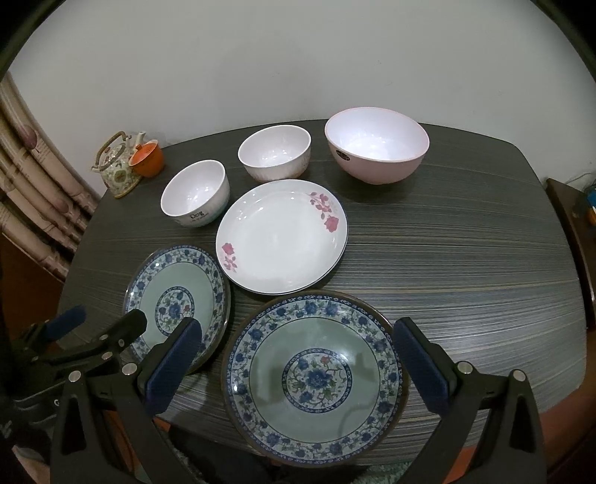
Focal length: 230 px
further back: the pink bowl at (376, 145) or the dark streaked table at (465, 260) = the pink bowl
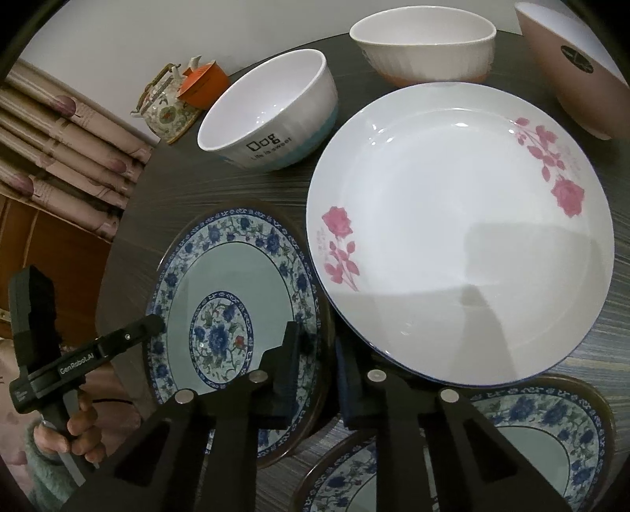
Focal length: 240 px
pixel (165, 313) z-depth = 19cm
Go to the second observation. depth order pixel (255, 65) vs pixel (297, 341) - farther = pixel (255, 65)
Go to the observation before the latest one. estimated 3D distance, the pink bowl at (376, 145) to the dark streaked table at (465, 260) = 22cm
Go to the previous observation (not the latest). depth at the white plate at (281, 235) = 30cm
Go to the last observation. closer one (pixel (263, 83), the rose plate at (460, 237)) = the rose plate at (460, 237)
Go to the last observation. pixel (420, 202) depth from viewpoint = 12cm
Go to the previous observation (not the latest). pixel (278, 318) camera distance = 24cm
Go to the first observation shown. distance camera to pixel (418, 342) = 8cm
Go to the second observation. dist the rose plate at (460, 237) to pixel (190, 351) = 20cm
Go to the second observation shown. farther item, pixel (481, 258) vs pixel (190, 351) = pixel (190, 351)
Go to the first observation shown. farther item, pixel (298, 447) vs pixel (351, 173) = pixel (351, 173)
